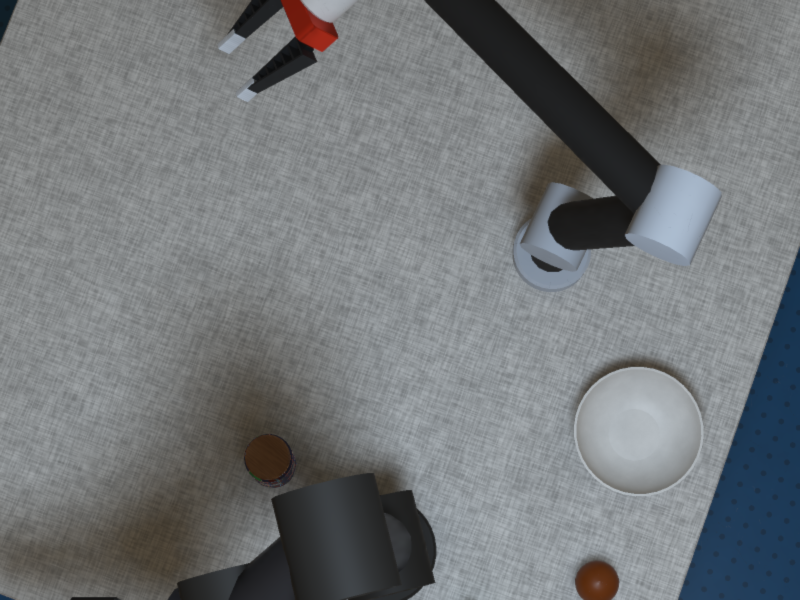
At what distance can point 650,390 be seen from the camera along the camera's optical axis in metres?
2.831

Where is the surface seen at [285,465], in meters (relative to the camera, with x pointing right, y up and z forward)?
(-0.143, -0.206, 2.695)

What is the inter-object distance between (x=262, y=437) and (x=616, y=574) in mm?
490

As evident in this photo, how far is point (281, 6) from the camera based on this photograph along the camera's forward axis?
269.5 centimetres

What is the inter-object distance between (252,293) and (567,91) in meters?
0.631

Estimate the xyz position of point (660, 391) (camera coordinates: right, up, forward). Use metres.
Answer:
(0.340, -0.120, 2.827)

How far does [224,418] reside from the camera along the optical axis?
2.841 metres

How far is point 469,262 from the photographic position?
287.3cm

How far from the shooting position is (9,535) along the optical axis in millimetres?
2816

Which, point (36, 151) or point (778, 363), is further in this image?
point (778, 363)

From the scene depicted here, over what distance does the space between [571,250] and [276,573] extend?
0.641m

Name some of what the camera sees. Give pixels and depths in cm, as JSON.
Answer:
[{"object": "ball", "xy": [597, 581], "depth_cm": 275.5}, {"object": "jar", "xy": [270, 460], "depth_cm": 269.6}]

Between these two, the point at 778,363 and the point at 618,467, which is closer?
the point at 618,467

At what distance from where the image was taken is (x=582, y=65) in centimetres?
291.4

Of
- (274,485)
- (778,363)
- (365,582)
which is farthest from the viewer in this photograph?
(778,363)

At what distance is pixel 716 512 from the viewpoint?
355.9cm

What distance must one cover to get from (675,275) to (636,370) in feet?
0.506

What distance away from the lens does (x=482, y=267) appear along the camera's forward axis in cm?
287.3
